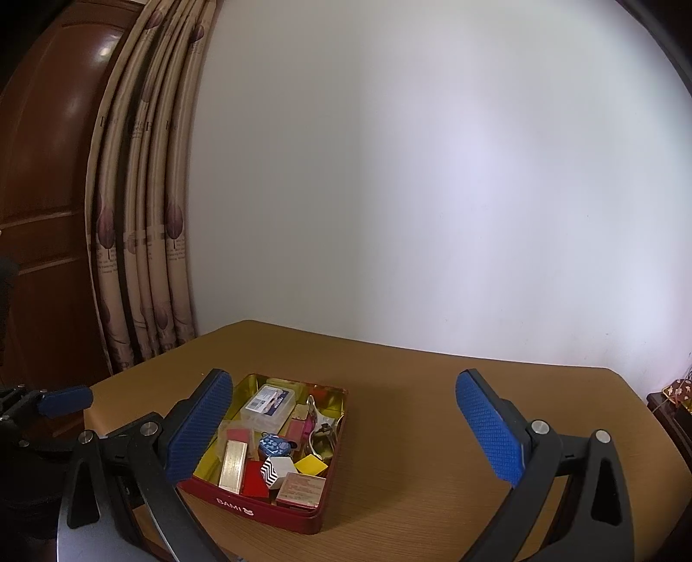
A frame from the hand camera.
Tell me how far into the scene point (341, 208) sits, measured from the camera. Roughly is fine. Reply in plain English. About 67 cm from the camera.
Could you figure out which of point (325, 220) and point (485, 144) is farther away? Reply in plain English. The farther one is point (325, 220).
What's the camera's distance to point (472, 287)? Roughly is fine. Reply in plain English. About 60 cm.
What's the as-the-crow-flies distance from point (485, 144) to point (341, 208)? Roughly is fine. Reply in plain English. Straight line: 41 cm.
